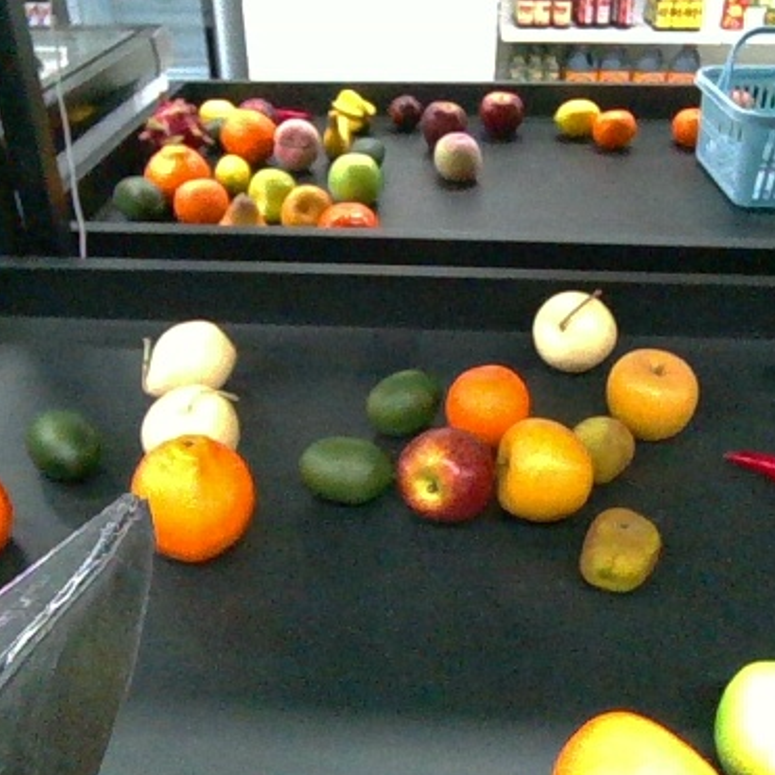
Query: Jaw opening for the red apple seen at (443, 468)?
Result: 8.0 cm
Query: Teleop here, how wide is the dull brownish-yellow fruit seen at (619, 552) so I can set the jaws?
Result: 5.6 cm
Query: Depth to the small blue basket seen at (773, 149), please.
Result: 131.4 cm
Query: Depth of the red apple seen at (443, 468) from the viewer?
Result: 67.9 cm
